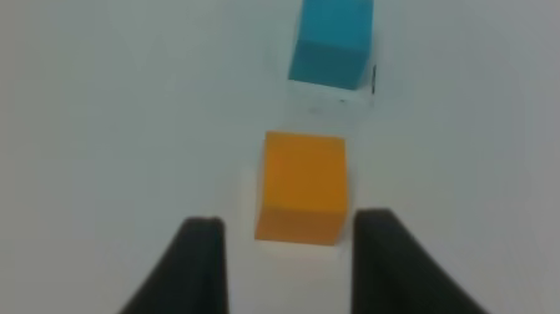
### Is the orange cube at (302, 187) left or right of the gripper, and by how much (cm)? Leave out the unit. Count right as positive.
+2.5

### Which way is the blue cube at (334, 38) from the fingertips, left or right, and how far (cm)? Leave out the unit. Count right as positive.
+4.8

